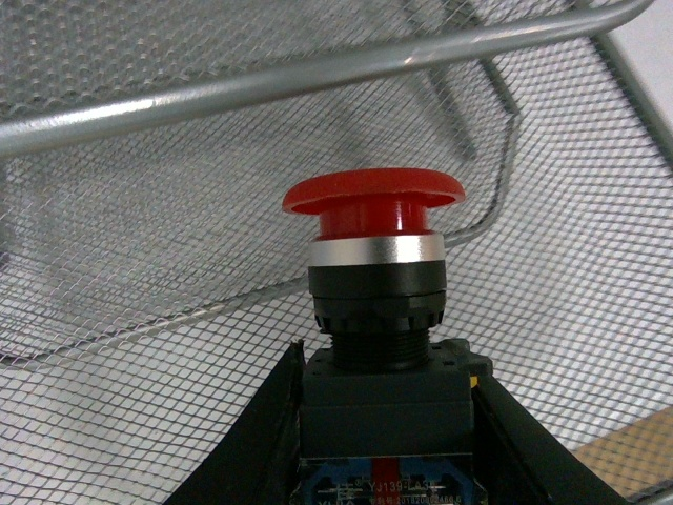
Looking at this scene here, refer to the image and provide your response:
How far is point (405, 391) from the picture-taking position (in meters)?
0.077

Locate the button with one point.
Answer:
[373, 201]

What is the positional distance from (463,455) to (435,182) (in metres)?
0.050

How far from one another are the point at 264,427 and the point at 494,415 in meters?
0.043

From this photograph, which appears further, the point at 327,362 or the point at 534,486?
the point at 327,362

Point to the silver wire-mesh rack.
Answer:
[264,85]

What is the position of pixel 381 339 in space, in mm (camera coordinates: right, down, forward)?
(9, 15, 80)

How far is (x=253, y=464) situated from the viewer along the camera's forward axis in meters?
0.065

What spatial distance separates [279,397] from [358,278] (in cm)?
2.8

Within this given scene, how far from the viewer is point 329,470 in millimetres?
76

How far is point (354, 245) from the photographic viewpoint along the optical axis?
0.078m

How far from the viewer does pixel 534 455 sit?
6.9cm

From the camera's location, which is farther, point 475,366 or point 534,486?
point 475,366

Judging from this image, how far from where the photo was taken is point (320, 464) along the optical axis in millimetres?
76

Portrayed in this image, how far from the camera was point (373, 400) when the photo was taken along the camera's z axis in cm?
7.7

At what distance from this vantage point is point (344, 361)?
8.2cm

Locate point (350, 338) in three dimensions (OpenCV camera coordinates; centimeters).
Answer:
(0.3, 1.5, 8.1)
